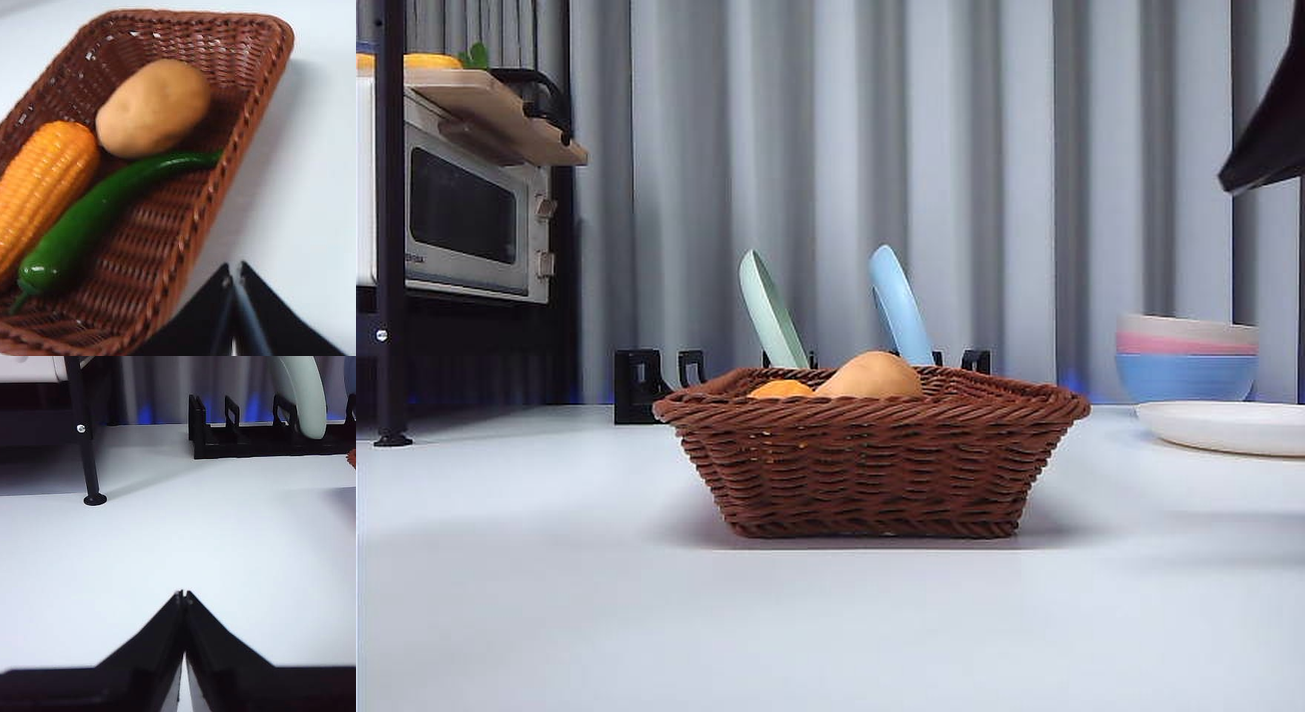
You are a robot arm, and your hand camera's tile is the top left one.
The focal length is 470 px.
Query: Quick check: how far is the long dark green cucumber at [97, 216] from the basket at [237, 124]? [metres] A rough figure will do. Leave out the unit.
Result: 0.11
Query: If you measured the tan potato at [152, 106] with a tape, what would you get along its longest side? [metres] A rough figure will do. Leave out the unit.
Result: 0.09
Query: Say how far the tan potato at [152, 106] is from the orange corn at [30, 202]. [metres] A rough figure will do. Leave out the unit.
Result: 0.10
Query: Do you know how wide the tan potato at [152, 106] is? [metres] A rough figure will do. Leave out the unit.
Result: 0.06
